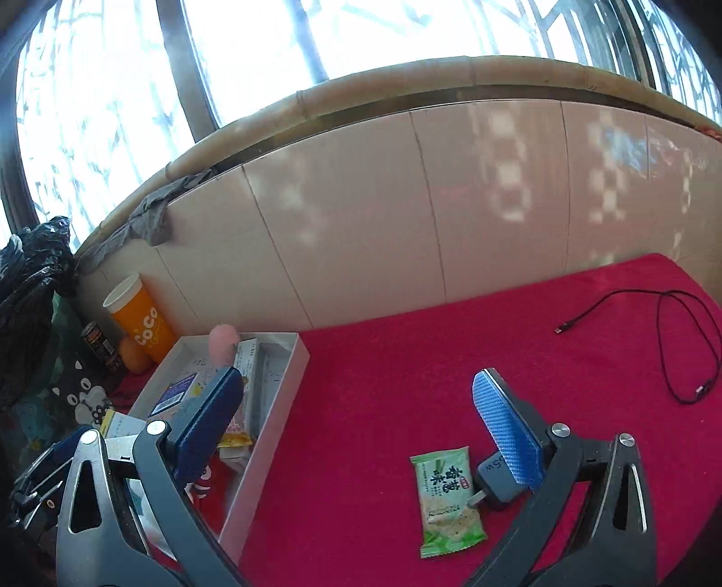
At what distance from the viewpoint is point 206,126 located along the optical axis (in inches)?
13.79

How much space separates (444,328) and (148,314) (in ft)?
1.497

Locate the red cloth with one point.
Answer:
(406, 361)

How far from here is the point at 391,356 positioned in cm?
32.4

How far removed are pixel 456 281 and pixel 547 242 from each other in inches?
5.75

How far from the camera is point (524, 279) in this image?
1.138ft

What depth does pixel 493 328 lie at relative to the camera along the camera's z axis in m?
0.305

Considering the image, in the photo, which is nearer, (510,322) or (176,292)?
(510,322)

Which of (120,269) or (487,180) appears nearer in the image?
(487,180)

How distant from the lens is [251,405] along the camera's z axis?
0.259 m

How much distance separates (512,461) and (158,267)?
48.6 cm

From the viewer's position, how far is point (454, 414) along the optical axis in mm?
237

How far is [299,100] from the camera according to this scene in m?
0.261

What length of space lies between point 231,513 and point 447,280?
36.1 cm

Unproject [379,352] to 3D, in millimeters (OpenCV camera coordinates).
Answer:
(26, 70, 334)

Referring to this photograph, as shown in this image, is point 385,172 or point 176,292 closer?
point 385,172

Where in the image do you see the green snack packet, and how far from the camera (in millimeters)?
(449, 501), 161 millimeters

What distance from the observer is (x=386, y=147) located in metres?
0.270

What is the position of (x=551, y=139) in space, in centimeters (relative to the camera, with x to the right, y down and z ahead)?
(23.7, -19.0, 23.9)
